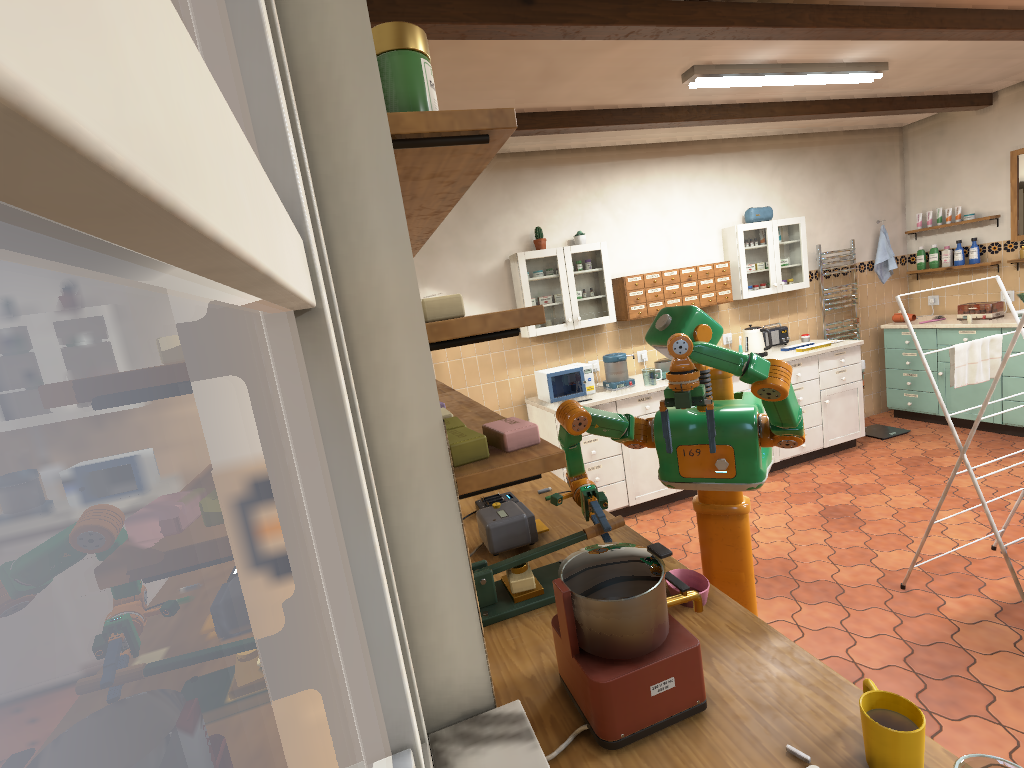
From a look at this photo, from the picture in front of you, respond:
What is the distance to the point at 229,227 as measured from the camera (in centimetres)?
8.9

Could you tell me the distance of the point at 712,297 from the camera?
3.71 metres

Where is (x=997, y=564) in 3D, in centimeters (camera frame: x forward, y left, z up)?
(225.8, -220.7, -82.0)

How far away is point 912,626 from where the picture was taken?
1.97 meters

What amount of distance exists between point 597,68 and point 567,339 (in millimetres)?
1716

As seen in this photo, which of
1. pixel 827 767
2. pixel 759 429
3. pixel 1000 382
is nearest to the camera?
pixel 827 767

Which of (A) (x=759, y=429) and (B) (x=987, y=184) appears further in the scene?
(B) (x=987, y=184)

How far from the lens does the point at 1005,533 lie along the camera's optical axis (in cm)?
247.9

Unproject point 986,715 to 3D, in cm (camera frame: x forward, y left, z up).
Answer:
(156.0, -149.0, -104.1)

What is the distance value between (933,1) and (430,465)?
3114mm

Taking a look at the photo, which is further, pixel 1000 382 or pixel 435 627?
pixel 1000 382

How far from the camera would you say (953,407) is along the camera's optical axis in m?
3.91

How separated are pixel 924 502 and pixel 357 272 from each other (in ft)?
11.97

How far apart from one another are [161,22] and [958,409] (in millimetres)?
5202

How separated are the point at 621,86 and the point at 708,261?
1749 millimetres

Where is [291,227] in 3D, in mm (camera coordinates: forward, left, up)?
(225, 100, 71)

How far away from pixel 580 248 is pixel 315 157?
3.15 meters

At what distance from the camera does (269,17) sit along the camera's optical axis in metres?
0.31

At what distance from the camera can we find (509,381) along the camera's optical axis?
3477mm

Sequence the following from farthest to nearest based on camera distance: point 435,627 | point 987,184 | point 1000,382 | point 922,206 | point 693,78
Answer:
point 922,206 > point 987,184 > point 1000,382 > point 693,78 > point 435,627

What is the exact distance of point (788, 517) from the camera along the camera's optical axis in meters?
2.97

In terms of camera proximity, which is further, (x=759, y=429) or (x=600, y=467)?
(x=600, y=467)

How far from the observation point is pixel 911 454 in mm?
3588
